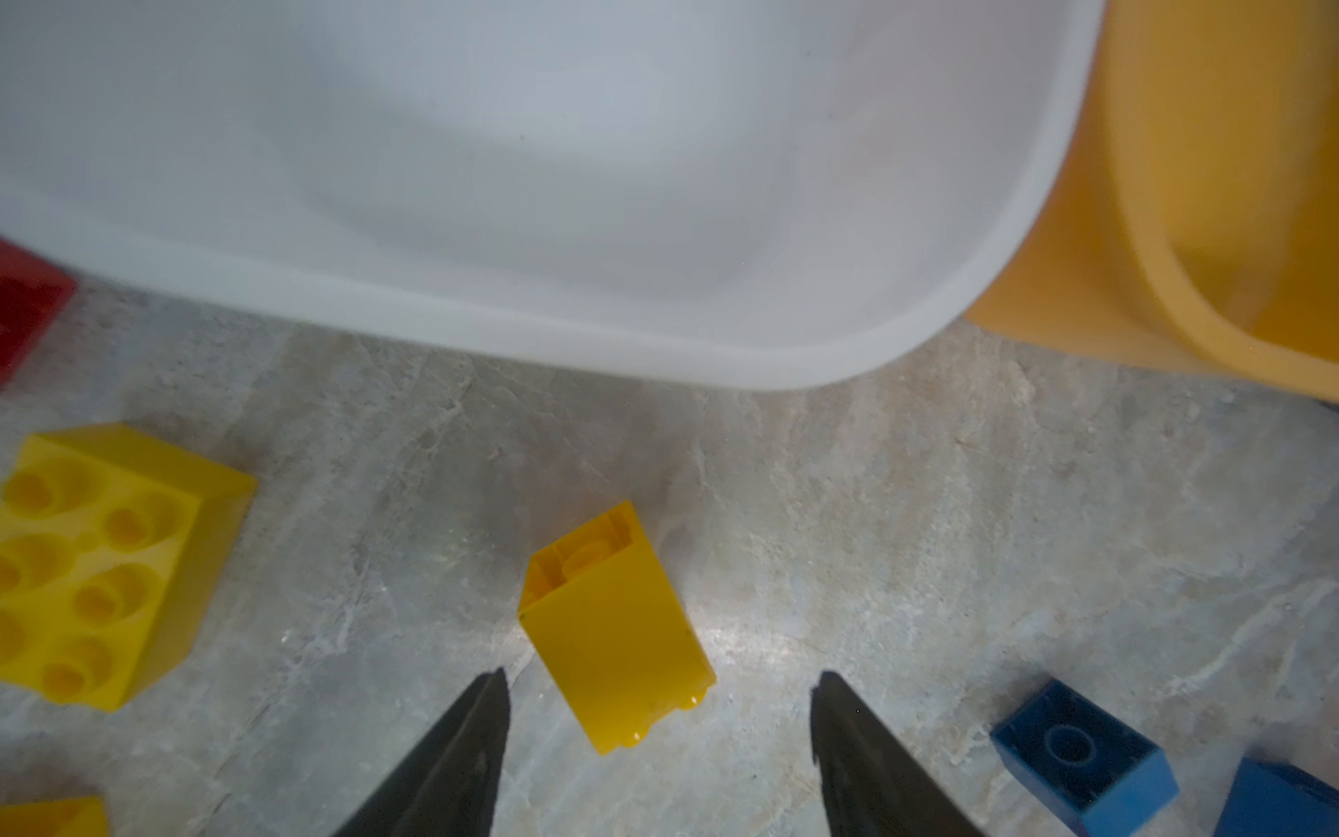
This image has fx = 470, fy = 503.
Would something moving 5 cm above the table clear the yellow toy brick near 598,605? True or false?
True.
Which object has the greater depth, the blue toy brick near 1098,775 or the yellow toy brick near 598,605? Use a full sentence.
Depth comparison of the blue toy brick near 1098,775 and the yellow toy brick near 598,605: the farther is the blue toy brick.
